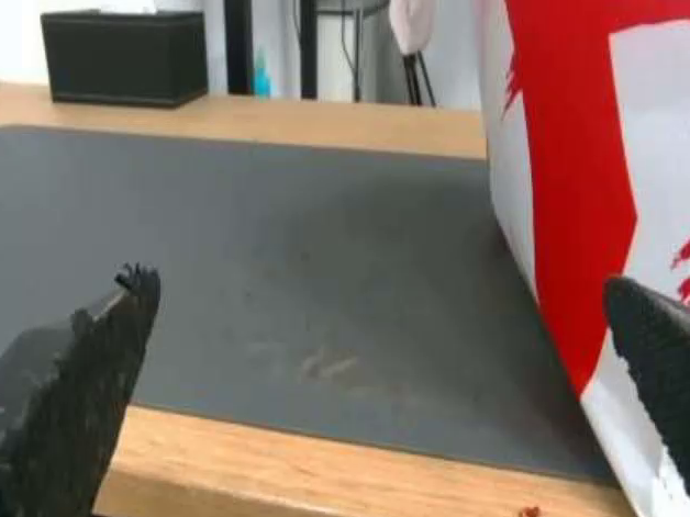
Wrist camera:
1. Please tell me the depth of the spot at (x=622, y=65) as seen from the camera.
~0.189 m
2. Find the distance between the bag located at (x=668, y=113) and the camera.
~0.179 m
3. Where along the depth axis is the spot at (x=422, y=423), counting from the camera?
~0.256 m
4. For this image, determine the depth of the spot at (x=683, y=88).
~0.174 m
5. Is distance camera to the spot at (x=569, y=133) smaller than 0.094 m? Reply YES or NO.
NO
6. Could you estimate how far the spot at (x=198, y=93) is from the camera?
~0.854 m
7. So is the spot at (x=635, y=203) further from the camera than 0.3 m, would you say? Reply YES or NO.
NO
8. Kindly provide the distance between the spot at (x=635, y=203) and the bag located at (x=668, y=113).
~0.026 m
